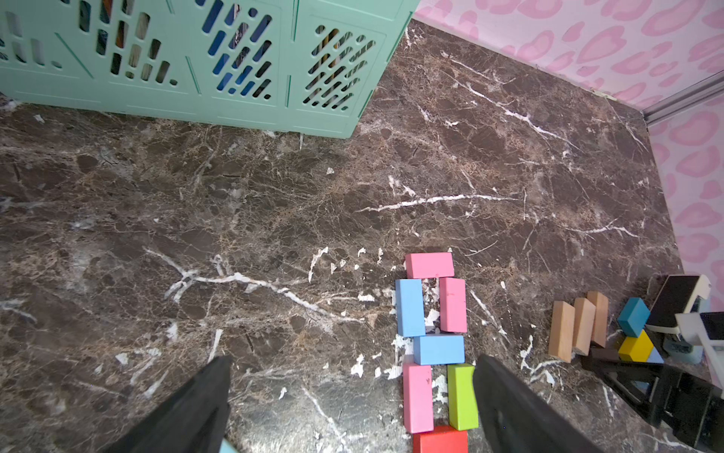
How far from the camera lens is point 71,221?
228 millimetres

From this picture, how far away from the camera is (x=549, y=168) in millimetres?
446

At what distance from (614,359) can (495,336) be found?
190mm

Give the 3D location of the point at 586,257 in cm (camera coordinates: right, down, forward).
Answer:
(39.1, 5.0, 42.6)

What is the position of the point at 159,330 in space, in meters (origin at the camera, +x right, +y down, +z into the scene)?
(-0.176, 0.089, 0.230)

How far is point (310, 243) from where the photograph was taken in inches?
11.37

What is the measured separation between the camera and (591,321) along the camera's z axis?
378 mm

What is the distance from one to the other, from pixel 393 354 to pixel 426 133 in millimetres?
287

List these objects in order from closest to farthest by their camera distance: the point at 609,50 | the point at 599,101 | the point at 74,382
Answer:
the point at 74,382 → the point at 609,50 → the point at 599,101

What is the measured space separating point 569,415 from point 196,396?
0.480m

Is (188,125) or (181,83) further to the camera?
(188,125)

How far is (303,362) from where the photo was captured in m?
0.260

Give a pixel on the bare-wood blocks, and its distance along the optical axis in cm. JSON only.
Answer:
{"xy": [579, 325], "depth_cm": 36.9}

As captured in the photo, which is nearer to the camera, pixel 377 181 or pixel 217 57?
pixel 217 57

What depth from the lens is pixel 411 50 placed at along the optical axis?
0.406 metres

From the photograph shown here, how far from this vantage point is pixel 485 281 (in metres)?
0.351

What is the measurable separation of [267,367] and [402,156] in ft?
0.950

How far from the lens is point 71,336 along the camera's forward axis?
21.1cm
